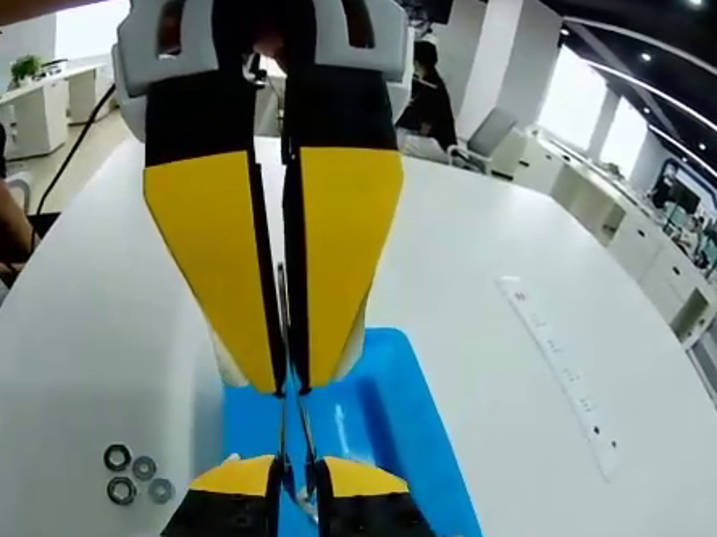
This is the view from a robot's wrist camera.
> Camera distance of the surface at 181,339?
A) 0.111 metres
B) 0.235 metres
B) 0.235 metres
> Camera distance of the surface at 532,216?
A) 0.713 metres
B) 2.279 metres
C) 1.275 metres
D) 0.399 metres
A) 0.713 metres
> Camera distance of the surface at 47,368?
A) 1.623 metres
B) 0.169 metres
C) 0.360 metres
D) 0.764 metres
B) 0.169 metres
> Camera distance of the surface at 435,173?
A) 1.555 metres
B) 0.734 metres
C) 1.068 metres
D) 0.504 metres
B) 0.734 metres
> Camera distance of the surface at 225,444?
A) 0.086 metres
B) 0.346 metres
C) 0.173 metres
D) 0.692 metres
C) 0.173 metres
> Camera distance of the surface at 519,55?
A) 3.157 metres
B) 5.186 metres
A) 3.157 metres
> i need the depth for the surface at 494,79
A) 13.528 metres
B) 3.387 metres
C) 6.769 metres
B) 3.387 metres
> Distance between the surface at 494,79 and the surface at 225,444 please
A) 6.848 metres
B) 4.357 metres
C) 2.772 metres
B) 4.357 metres
